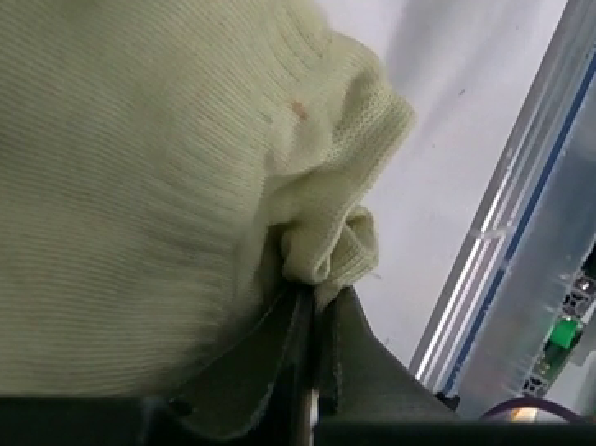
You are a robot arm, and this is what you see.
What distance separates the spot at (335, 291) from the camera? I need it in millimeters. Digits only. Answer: 131
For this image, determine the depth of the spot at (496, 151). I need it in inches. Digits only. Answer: 10.4
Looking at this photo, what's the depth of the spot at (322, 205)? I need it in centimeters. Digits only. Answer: 12.7
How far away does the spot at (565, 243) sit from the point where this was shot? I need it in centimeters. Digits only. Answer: 53.8
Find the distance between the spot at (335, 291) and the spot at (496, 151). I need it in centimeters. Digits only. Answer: 15.9
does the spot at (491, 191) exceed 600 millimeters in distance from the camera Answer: No.
